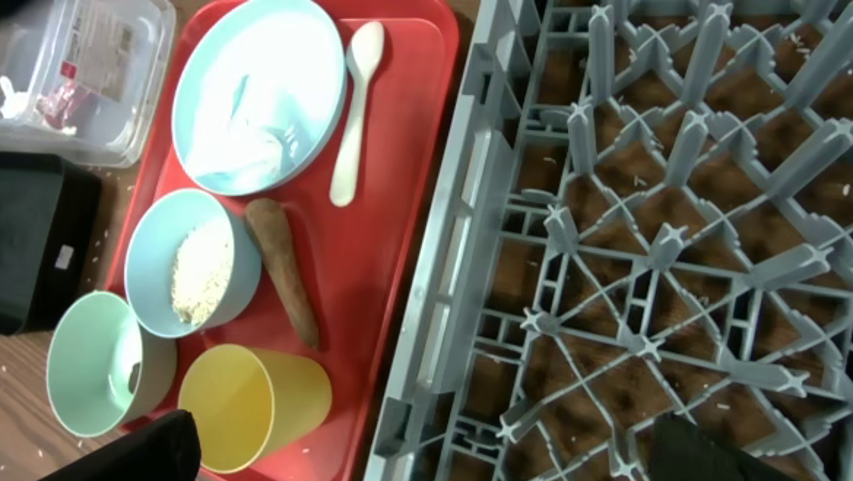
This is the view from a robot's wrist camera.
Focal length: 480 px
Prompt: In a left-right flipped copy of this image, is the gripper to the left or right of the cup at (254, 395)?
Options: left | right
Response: left

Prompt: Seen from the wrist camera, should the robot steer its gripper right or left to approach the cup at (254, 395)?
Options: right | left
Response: left

